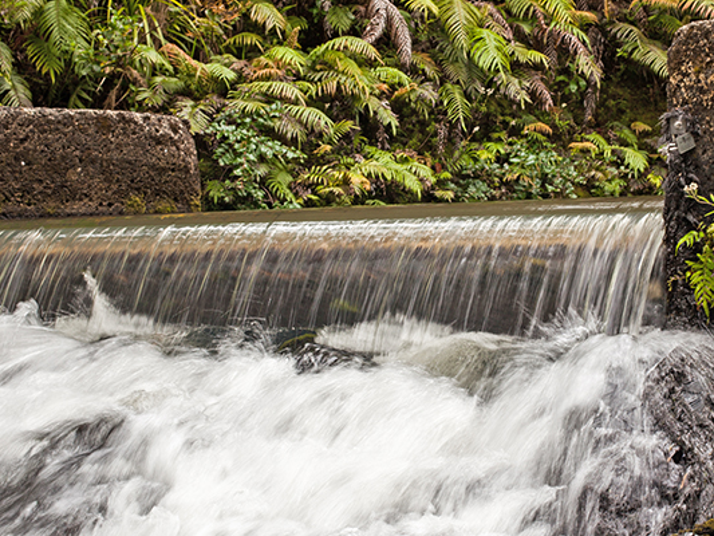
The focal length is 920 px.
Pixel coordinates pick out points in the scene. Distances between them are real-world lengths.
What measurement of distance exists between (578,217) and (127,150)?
462 centimetres

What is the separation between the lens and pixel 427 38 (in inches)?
452

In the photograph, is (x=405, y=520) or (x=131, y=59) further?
(x=131, y=59)

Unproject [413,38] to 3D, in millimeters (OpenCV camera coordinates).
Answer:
(710, -2793, 11431)

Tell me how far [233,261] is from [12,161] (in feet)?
10.2

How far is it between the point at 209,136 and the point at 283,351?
519 centimetres

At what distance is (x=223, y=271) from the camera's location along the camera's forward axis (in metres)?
5.29

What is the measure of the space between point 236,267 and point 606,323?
2.19 meters

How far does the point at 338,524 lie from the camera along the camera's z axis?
123 inches

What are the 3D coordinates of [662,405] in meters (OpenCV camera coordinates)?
(1.08, 0.49, 3.14)

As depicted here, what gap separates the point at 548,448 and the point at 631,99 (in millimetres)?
10467

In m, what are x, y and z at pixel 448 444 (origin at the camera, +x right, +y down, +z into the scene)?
(0.35, 0.68, 3.52)

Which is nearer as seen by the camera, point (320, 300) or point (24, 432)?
point (24, 432)

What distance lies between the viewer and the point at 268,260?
16.9 feet

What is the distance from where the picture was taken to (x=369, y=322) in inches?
185

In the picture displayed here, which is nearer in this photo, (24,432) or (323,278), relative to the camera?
(24,432)

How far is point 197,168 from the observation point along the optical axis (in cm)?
854

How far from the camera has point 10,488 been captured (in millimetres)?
3615

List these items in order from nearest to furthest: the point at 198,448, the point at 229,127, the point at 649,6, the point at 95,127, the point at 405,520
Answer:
1. the point at 405,520
2. the point at 198,448
3. the point at 95,127
4. the point at 229,127
5. the point at 649,6

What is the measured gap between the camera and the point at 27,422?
425 cm

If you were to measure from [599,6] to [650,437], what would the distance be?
35.1 ft

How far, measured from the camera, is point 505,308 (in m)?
4.32

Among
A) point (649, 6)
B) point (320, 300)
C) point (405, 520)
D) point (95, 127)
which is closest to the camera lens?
point (405, 520)
